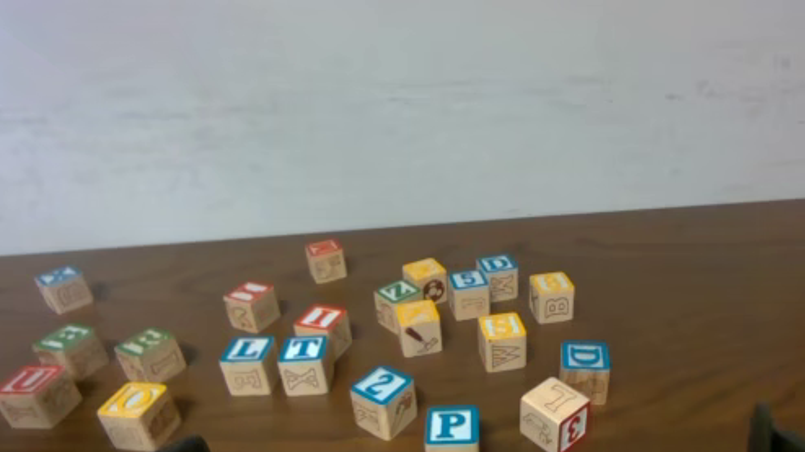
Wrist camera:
Q: if the fingers only open to 89 millimetres, is the pale wooden cube @ (382, 392) narrow enough for them?
A: yes
Q: The pale wooden cube @ (382, 392) needs to end up where the yellow-faced cube @ (502, 328) is; how far left/right, up/down and forward/back should it go by the camera's axes? Answer in mm. Count right and up and forward as positive.
A: 77, 35, 56
Q: Considering only width, is the yellow-faced cube @ (502, 328) narrow enough to pass between fingers opened to 20 millimetres?
A: no
